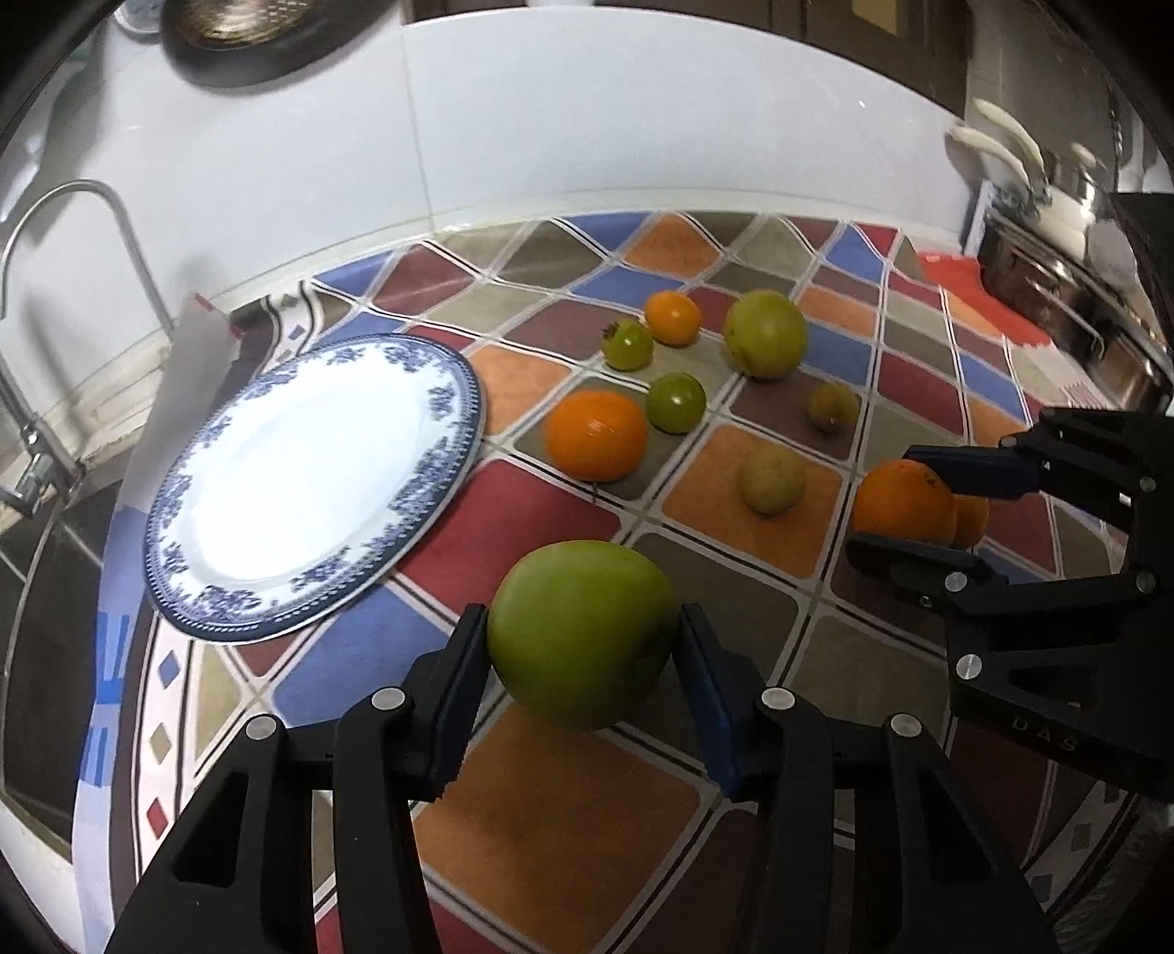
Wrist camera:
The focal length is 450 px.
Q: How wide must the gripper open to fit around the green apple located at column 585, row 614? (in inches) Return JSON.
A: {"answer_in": 1.7}
